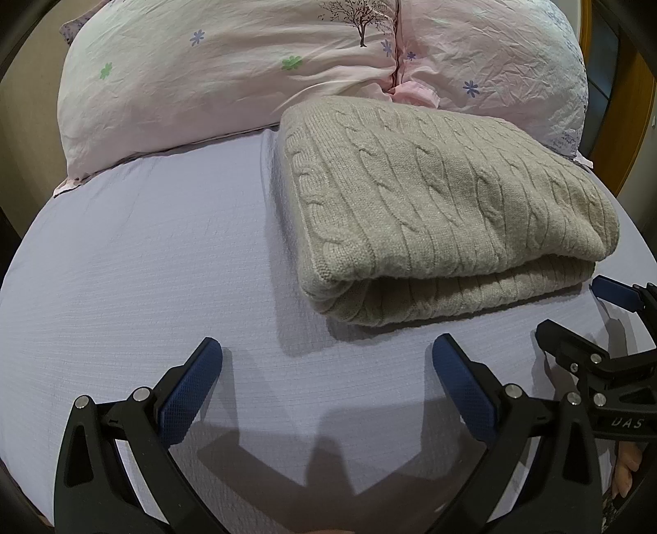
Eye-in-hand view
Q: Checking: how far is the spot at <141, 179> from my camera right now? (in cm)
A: 20.4
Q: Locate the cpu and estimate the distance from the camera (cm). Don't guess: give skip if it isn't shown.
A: skip
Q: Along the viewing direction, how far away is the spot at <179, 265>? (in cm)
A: 14.9
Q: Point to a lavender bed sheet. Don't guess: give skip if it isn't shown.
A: <143, 255>
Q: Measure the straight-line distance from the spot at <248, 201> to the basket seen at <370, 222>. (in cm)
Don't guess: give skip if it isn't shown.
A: skip
